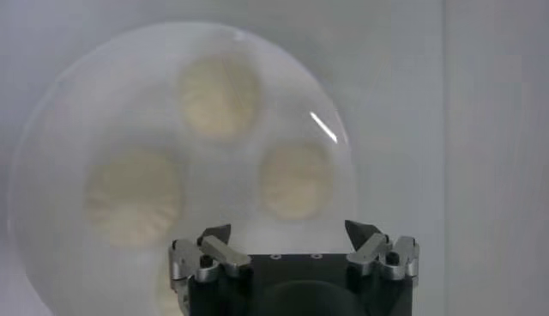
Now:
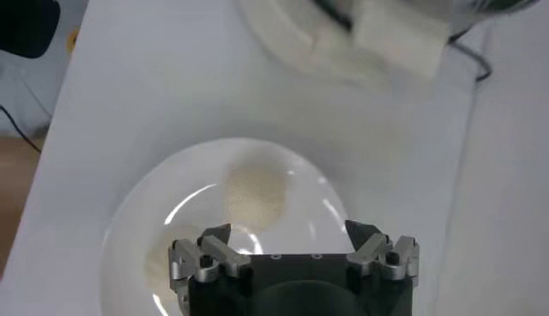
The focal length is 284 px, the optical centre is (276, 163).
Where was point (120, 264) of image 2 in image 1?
[47, 207]
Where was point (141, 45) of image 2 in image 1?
out of view
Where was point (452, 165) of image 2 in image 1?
[437, 54]
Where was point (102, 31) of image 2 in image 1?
out of view
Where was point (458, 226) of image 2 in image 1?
[457, 118]
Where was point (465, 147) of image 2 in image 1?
[446, 33]
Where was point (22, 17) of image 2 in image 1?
out of view
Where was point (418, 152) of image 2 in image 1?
[399, 41]
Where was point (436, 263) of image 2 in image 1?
[442, 164]
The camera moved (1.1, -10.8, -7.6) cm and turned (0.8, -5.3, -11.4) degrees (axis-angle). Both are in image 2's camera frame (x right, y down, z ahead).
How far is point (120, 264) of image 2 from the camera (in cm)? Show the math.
Match in image 1: (47, 207)
Lens distortion: small
Corrected for the turn = (47, 207) rotated by (-0.8, 5.3, 11.4) degrees = (83, 167)
Shift in y = 167 - 264 = -97 px
Pixels from centre = 167 - 163 = 4 px
Depth = (focal length · move down - pixels from centre · move ahead) / shift = (284 · (-10.8) - 4 · (-7.6)) / (-97) = (-3067.2 - (-30.4)) / (-97) = -3036.8 / (-97) = 31.3 cm
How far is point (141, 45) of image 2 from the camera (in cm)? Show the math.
Match in image 1: out of view, so can't triangulate
Depth ≈ 33.4 cm
